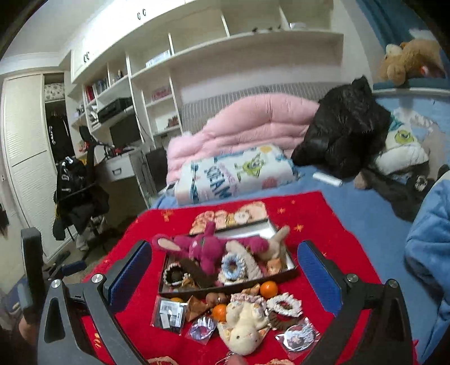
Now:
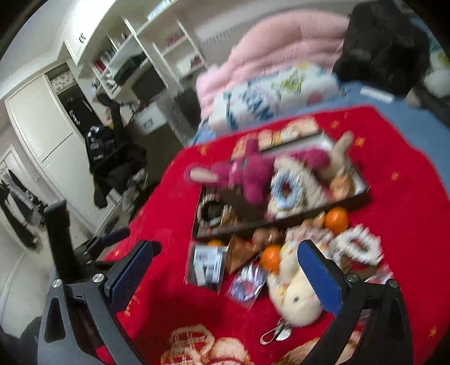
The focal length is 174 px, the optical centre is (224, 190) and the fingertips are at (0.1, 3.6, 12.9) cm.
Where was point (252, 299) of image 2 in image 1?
[206, 338]
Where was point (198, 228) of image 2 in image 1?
[162, 286]
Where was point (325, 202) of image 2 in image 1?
[261, 276]
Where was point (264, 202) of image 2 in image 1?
[216, 273]
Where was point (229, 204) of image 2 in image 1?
[188, 272]
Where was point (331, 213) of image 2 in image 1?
[264, 284]
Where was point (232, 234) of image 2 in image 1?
[191, 293]
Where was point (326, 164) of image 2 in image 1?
[265, 250]
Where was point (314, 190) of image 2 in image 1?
[253, 268]
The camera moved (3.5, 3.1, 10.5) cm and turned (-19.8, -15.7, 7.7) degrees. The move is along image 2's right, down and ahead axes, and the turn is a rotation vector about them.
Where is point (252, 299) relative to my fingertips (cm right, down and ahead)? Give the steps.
Same point in image 1: (206, 338)
Lens distortion: too large to triangulate
Depth: about 18.6 cm
Right of the camera: about 3.5 cm
Down from the camera: about 13.8 cm
From the fingertips = (right, down, depth) - fingertips = (3.5, 13.8, 18.6) - (0.1, 3.6, 12.9) = (3.4, 10.2, 5.7) cm
Between the fingers? no
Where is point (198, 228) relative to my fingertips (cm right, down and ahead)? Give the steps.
Same point in image 1: (162, 286)
Lens distortion: too large to triangulate
Depth: about 32.5 cm
Right of the camera: about -5.0 cm
Down from the camera: about 7.4 cm
From the fingertips = (right, down, depth) - fingertips = (-5.0, 7.4, 32.5) - (0.1, 3.6, 12.9) = (-5.1, 3.8, 19.6) cm
Between the fingers? no
